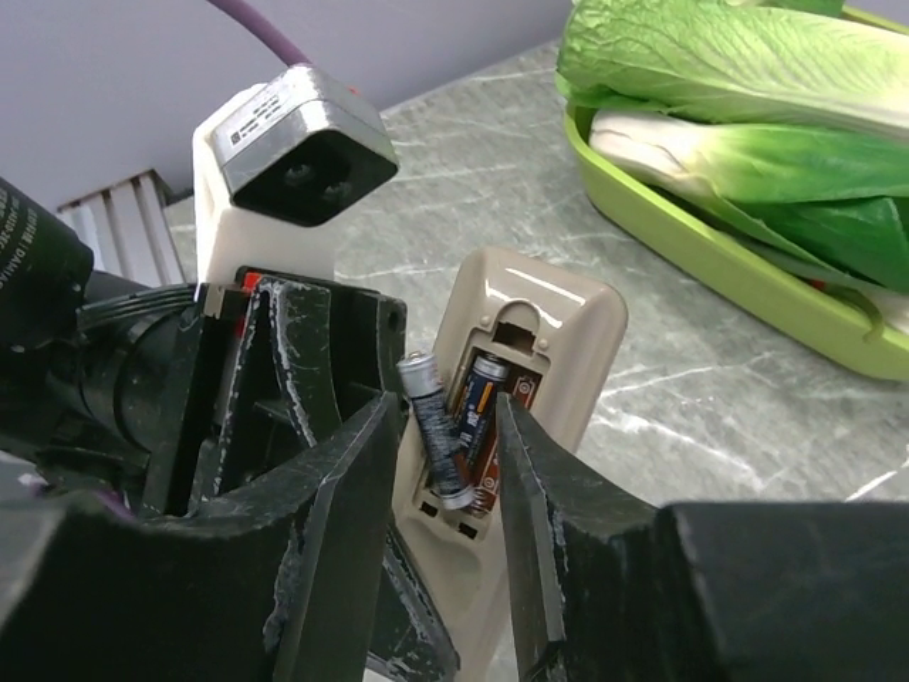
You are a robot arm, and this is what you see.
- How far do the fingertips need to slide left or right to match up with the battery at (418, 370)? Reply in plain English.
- Maybe 0.007 m to the left.
